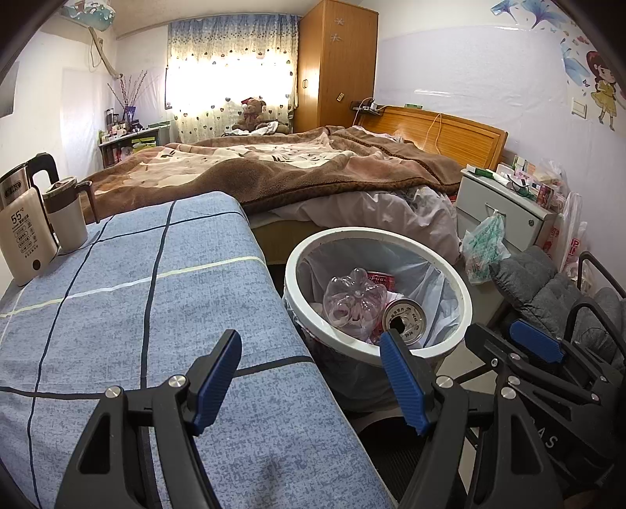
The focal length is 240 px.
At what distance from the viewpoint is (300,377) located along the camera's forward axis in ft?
0.584

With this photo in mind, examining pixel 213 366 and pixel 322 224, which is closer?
pixel 213 366

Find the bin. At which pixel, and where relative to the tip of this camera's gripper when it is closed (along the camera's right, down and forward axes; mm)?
(450, 274), offset (203, -28, 174)

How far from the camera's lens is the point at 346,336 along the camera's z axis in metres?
0.208

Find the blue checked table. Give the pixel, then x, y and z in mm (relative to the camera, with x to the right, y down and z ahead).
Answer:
(117, 297), at (-233, 34, 224)

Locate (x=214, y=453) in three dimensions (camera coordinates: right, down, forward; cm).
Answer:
(-6.5, 12.5, 11.9)

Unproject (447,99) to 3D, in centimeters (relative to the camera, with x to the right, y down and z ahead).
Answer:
(91.9, -113.8, 110.7)

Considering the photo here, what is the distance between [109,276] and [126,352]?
0.150m

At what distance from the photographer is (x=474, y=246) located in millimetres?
736

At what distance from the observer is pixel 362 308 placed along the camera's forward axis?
0.209m

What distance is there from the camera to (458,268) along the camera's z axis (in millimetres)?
878

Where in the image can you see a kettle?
(21, 231)

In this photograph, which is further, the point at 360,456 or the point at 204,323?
the point at 204,323

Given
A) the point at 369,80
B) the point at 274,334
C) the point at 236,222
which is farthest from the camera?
the point at 369,80

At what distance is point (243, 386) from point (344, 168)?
907 millimetres

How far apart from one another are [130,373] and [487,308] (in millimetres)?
1091

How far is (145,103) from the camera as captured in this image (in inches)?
67.52

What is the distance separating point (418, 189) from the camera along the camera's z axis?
0.796 metres

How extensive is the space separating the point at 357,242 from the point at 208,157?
1.129m

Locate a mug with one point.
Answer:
(68, 215)

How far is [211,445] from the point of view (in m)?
0.124
